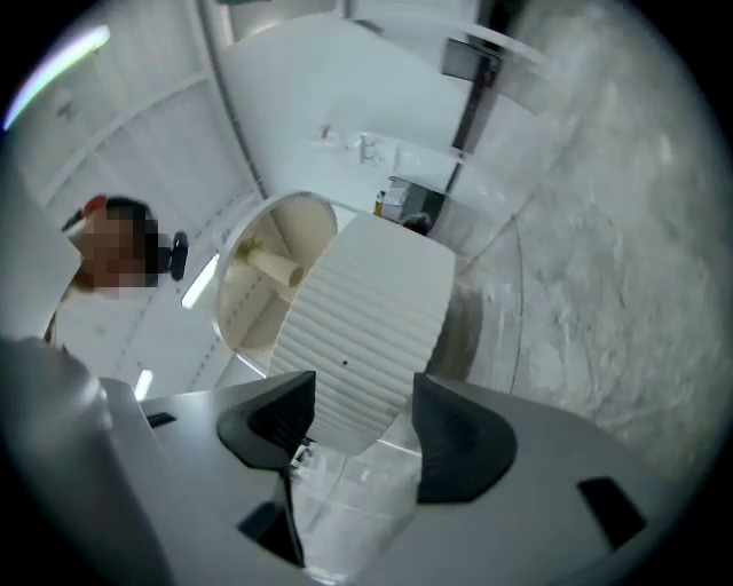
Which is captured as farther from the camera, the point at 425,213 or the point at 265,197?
the point at 265,197

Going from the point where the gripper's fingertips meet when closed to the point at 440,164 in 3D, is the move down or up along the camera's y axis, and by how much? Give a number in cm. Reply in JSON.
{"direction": "up", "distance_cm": 94.9}

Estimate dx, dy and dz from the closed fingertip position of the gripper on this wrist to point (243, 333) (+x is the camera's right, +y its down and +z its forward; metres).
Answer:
(-0.367, 0.071, 0.343)

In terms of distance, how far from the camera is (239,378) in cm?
294.4

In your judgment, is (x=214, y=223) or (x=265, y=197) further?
(x=265, y=197)

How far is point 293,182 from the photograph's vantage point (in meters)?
2.052

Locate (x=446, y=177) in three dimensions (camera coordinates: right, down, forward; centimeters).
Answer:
(56.6, -83.0, 106.0)

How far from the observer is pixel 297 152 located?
1.618 metres

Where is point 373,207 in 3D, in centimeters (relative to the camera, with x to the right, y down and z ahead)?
(7.4, -101.8, 195.7)

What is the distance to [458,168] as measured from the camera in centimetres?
99.1

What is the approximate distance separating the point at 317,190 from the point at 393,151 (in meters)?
1.334

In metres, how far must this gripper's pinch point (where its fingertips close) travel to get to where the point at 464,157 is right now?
1.451

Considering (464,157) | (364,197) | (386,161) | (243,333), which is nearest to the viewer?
(243,333)

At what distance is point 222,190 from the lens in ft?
6.120

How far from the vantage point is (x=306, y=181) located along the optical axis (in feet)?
6.440

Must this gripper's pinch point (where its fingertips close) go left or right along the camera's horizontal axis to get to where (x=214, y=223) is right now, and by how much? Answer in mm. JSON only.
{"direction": "left", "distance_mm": 2203}

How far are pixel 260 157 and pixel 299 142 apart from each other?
80.5cm

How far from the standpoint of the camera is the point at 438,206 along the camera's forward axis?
115.4 centimetres

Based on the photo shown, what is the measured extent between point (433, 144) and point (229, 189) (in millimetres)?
2756

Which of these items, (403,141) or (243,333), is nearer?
(243,333)

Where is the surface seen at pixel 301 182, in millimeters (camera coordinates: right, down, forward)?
(-881, -1470, 2009)

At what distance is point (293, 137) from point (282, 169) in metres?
0.566

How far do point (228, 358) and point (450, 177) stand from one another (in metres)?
4.602

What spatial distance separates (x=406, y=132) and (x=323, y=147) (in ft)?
2.351

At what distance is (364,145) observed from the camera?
1092 millimetres

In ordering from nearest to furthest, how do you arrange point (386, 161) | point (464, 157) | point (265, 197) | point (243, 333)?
1. point (243, 333)
2. point (464, 157)
3. point (386, 161)
4. point (265, 197)

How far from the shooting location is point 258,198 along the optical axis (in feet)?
7.717
